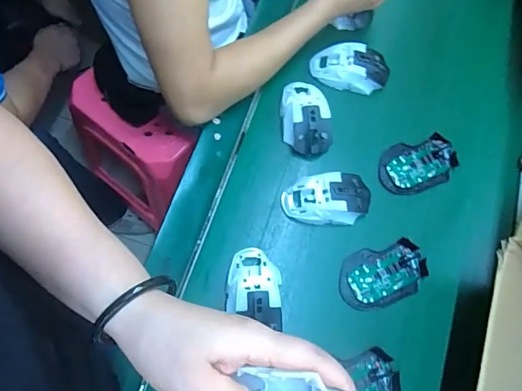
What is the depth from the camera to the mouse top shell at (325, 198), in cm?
57.4
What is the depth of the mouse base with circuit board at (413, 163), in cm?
61.4
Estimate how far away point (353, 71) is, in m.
0.629
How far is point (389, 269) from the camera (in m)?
0.550
